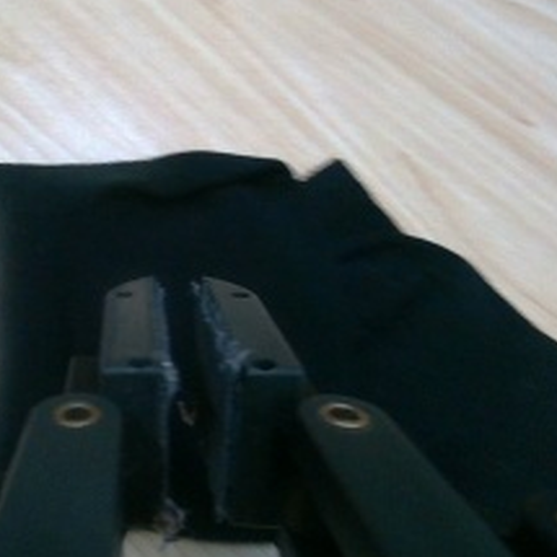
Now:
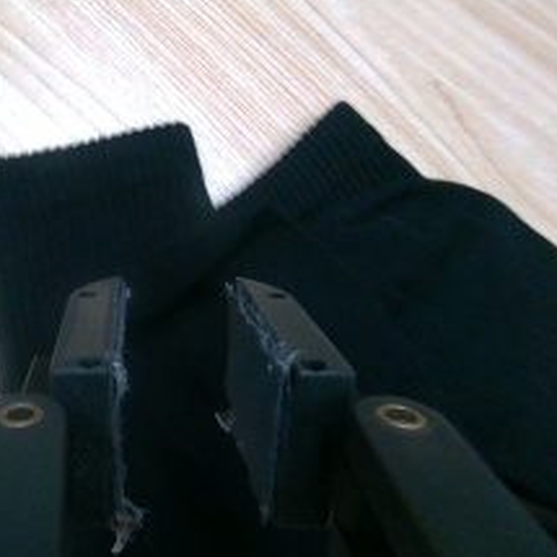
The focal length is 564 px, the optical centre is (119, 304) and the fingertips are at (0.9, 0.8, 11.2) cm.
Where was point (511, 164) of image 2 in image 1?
[474, 231]
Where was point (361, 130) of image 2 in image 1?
[348, 187]
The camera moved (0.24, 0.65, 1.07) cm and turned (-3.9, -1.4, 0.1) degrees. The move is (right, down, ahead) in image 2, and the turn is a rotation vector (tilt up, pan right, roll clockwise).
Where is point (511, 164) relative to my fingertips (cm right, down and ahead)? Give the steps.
Same point in image 1: (474, 231)
Lens distortion: small
Without the rotation = (474, 231) rotated by (3.9, 1.4, -0.1) degrees = (498, 189)
Disparity in y = 189 - 164 = 25 px
Pixels from centre = 189 - 304 = -115 px
Depth = (focal length × move down - pixels from centre × move ahead) / disparity = (564 × 0.65 - (-115) × 1.07) / 25 = (366.6 - (-123.05)) / 25 = 489.65 / 25 = 19.6 cm
Right of the camera ≈ 13.8 cm
Down from the camera ≈ -4.9 cm
From the fingertips = (right, down, depth) - fingertips = (13.8, -4.9, 19.6) - (0.9, 0.8, 11.2) = (12.9, -5.7, 8.4) cm
Between the fingers? no
